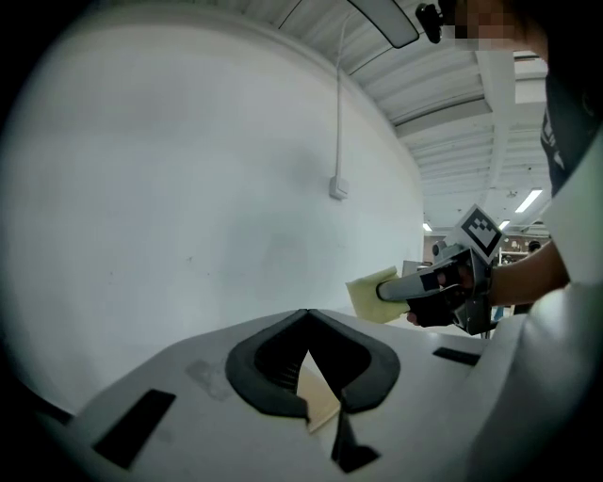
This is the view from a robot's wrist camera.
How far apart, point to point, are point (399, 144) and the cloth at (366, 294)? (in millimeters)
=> 1932 millimeters.
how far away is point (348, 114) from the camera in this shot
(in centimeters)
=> 72.9 centimeters.
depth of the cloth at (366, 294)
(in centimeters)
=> 17.5 centimeters.
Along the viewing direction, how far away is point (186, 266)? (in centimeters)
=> 32.3 centimeters.
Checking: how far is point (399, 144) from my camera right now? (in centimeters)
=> 129.0 centimeters.
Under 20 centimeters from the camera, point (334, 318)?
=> Yes.
